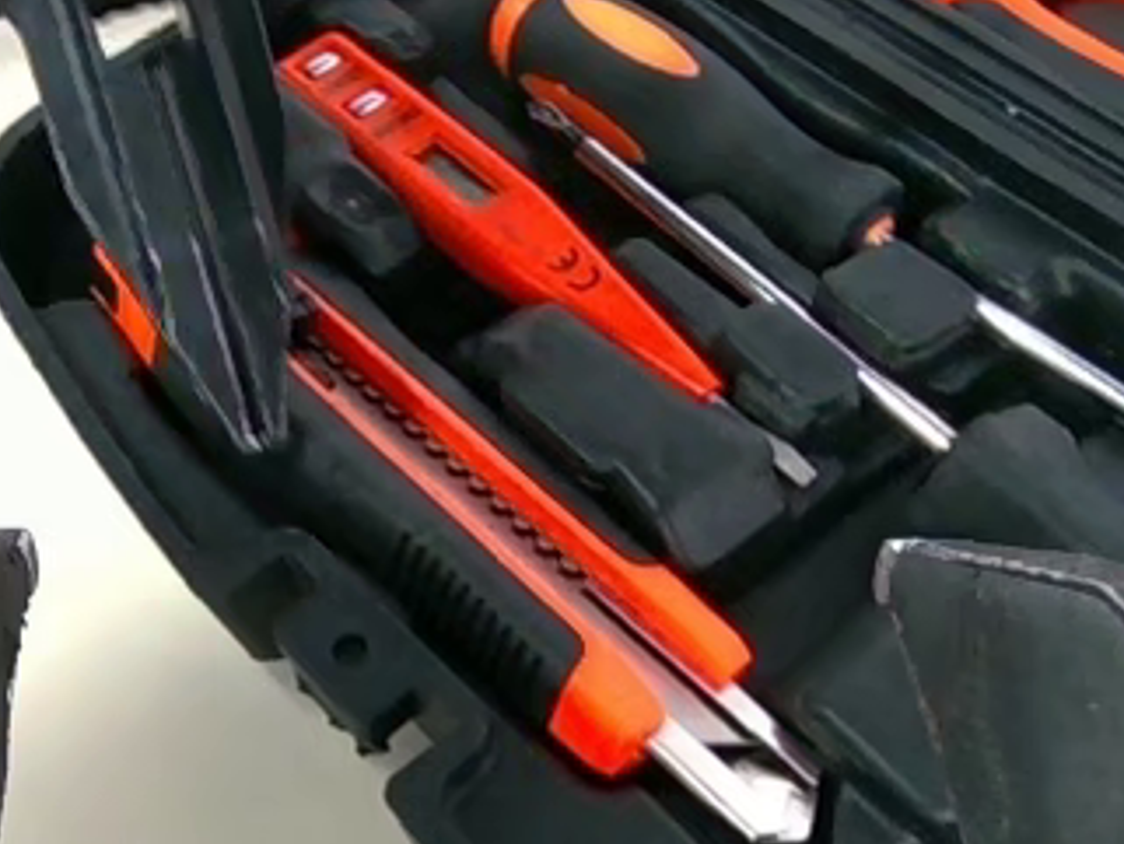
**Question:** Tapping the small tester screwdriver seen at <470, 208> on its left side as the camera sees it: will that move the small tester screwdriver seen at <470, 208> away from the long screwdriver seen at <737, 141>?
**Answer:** no

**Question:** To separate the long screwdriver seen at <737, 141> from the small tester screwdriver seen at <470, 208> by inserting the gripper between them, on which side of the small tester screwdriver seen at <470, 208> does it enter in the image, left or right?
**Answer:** right

